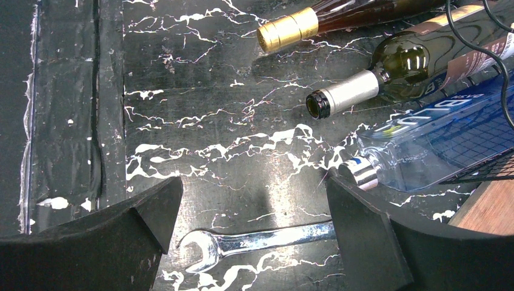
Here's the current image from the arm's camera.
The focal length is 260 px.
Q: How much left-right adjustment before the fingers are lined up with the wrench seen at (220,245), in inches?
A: Left: 1.5in.
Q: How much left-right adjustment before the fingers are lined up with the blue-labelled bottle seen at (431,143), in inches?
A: Right: 6.5in.
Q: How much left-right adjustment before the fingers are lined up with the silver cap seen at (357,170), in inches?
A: Right: 3.8in.
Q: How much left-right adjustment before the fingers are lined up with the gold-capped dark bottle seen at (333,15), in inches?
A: Right: 3.4in.
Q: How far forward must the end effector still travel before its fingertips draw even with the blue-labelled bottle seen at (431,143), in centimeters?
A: 7.5cm.
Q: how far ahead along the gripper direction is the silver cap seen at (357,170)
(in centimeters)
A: 5.8cm.
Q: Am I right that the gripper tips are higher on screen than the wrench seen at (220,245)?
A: Yes.
